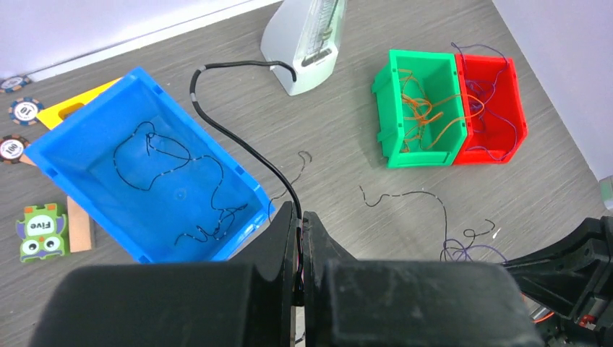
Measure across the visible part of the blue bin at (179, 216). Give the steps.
True size ≈ 15.0 cm
Edge pixels: (103, 227), (201, 128)
Size in the image = √((201 − 103)² + (227 − 128)²) = 139 px
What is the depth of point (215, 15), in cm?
51.9
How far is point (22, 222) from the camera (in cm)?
39.4
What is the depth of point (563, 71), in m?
0.652
